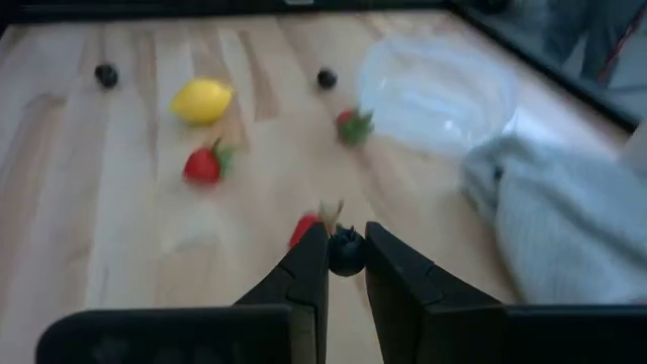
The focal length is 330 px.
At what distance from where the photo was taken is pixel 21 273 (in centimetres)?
21.9

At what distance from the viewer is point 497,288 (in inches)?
9.66

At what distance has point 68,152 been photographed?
0.972 feet

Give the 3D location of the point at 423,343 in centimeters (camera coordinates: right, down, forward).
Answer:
(1.9, 3.0, 6.2)

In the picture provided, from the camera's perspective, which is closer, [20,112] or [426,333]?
[426,333]

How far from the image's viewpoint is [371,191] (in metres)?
0.300

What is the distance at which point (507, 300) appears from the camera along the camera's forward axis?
240mm

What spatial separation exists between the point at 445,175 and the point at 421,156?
3.2cm

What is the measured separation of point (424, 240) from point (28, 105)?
408 mm

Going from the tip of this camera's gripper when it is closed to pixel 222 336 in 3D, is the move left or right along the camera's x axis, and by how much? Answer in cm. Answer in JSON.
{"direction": "left", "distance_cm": 2.1}

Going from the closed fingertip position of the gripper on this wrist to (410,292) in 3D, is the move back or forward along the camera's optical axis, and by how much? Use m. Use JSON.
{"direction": "back", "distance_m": 0.043}

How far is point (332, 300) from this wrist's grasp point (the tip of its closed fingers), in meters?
0.135

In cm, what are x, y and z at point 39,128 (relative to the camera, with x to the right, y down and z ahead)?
(-27.1, -5.0, 31.3)

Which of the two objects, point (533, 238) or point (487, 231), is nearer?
point (533, 238)

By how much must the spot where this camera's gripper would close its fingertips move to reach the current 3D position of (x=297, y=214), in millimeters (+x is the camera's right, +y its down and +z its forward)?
(-32, 9, 165)

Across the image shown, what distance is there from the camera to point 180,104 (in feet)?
1.042

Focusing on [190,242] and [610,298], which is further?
[190,242]

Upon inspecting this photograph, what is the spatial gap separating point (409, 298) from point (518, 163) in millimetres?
236

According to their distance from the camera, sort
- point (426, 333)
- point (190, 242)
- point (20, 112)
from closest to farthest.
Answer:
point (426, 333)
point (190, 242)
point (20, 112)

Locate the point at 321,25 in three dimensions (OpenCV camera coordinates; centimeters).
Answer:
(-0.2, -25.3, 53.7)

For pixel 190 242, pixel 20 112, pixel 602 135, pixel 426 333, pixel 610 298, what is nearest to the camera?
pixel 426 333

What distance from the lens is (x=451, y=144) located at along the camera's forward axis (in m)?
0.354

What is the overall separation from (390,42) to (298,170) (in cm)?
31.8

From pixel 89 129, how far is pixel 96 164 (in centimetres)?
5.2

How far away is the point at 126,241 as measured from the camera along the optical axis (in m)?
0.243

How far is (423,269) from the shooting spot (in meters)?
0.074

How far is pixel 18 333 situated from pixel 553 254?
0.336m
